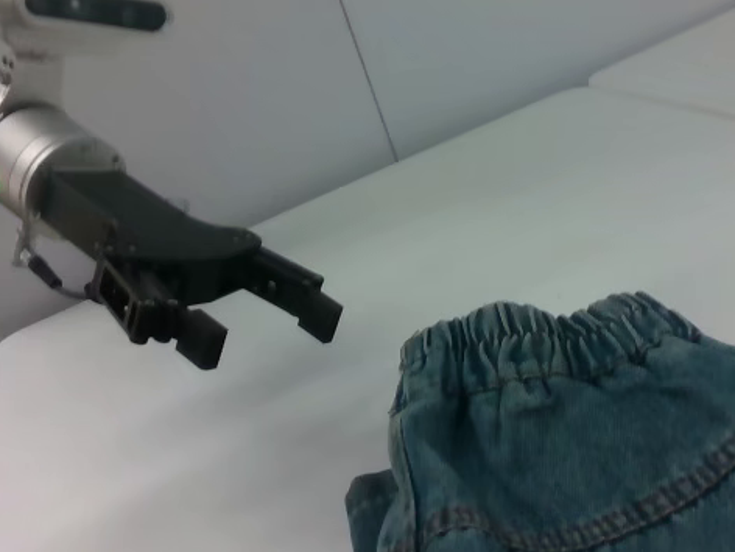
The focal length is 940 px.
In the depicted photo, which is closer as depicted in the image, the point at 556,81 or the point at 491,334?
the point at 491,334

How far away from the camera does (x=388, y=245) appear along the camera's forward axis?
72.7 centimetres

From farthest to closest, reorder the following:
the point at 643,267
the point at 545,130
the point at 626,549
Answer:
the point at 545,130
the point at 643,267
the point at 626,549

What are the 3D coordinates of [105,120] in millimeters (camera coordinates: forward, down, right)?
(827, -135, -228)

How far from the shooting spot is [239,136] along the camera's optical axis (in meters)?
0.87

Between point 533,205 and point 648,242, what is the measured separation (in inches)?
5.12

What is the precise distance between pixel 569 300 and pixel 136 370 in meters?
0.32

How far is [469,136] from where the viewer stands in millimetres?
906

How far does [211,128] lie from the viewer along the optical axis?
2.816ft

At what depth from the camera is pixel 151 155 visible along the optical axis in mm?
850

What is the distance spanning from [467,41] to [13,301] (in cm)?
48.4

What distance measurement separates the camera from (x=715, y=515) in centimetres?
30.7

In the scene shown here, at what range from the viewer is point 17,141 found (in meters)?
0.50

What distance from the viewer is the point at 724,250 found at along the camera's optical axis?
1.774 ft

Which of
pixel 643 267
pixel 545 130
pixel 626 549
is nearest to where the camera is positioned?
pixel 626 549

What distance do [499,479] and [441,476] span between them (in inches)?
0.96

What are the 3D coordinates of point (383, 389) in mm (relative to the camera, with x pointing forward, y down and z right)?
(537, 64, 9)

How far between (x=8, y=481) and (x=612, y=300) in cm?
40.5

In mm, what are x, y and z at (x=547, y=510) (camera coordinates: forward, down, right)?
(328, 81, 62)

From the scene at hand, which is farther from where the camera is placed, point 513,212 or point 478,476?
point 513,212

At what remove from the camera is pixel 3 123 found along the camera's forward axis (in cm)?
50.8

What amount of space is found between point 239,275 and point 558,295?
0.665ft

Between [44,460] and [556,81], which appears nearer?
[44,460]
